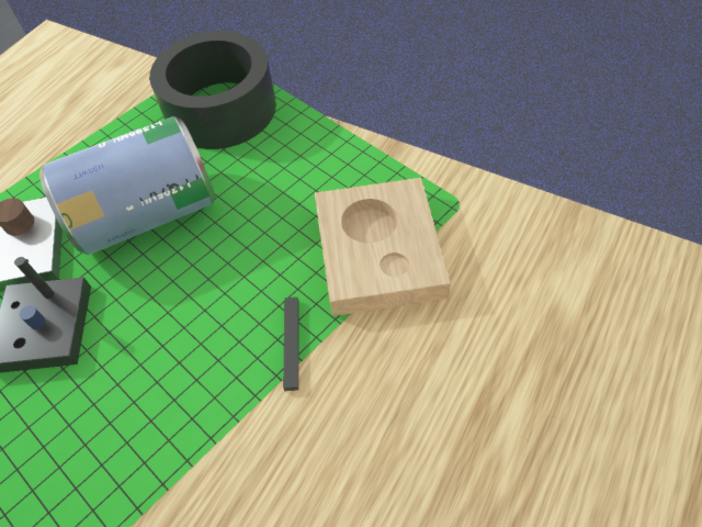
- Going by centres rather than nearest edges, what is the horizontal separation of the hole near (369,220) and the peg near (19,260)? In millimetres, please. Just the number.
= 243
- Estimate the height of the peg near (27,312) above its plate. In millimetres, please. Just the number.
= 15
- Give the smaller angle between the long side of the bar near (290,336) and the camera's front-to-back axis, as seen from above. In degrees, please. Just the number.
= 2
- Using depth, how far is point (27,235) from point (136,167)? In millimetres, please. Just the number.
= 120
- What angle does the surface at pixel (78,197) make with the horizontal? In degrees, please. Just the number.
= 38
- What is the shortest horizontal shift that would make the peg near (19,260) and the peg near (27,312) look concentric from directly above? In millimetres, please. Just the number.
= 23
